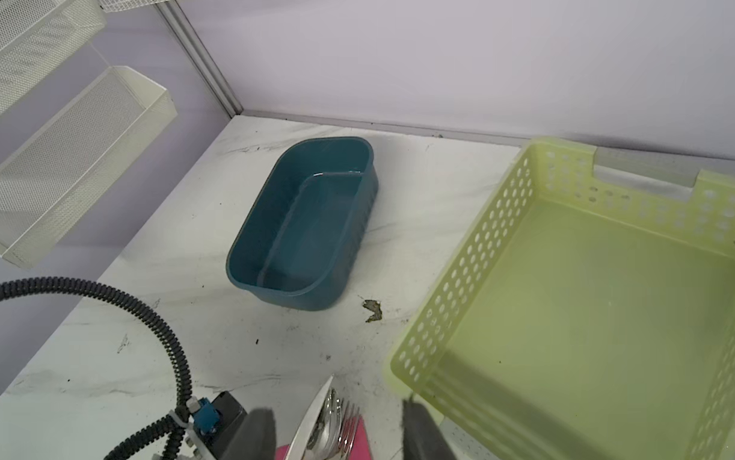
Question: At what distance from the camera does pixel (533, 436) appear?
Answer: I'd say 14.9in.

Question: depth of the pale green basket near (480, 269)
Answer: 17.7in from the camera.

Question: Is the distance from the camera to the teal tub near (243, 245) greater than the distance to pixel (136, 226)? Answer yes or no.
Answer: no

